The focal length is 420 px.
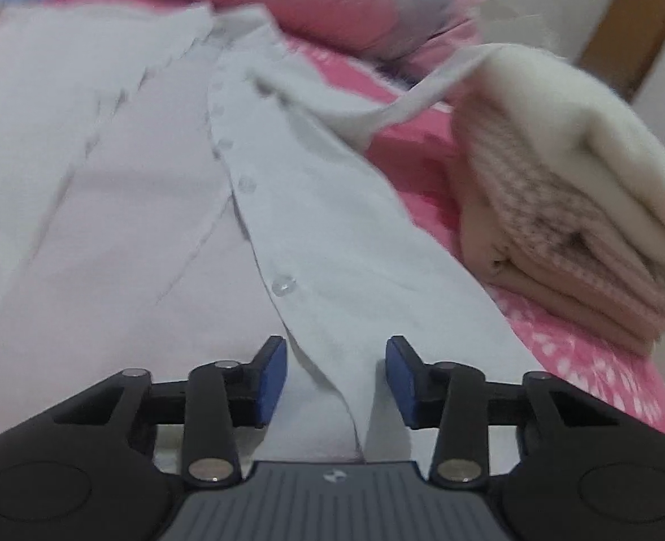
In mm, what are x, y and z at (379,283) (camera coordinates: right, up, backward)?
(22, -6, -197)

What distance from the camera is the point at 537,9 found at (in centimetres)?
184.9

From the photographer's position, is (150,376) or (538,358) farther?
(538,358)

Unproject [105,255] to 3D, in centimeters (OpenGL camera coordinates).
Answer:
(-9.7, 0.5, -16.1)

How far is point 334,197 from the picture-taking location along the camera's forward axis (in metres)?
0.27

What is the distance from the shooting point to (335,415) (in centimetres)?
13.7

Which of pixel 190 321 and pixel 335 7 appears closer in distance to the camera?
pixel 190 321

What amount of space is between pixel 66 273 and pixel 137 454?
118mm

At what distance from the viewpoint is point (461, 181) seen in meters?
0.38

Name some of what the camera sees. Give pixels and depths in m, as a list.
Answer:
- shirt (327, 237): 0.212 m

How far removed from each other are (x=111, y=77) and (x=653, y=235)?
17.67 inches

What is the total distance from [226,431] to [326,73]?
608mm

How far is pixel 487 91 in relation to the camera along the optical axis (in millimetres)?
320

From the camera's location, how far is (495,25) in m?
0.35

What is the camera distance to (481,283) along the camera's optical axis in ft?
0.96

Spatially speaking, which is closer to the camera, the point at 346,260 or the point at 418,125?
the point at 346,260

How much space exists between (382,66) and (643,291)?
660 millimetres

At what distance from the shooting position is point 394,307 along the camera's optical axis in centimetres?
18.7
